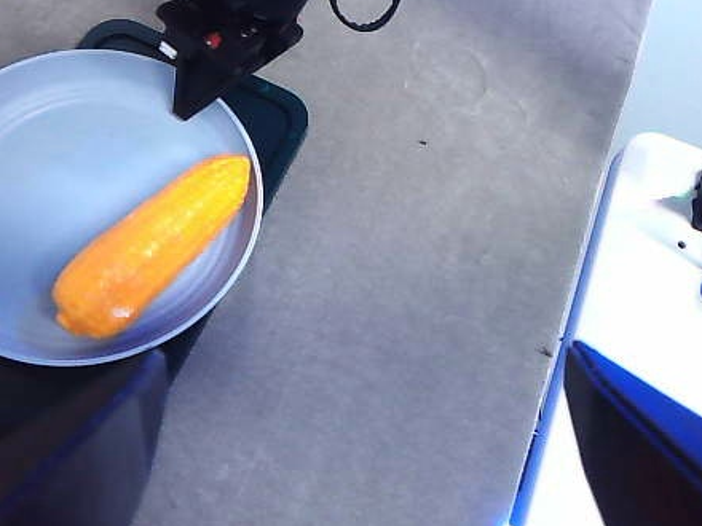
- Measured side to side, is the corn near (150, 246) larger than 3 centimetres?
- Yes
- What's the distance from my viewpoint to the plate near (7, 160)?
- 45.1 centimetres
- Measure longest side of the corn near (150, 246).
- 13.9 centimetres
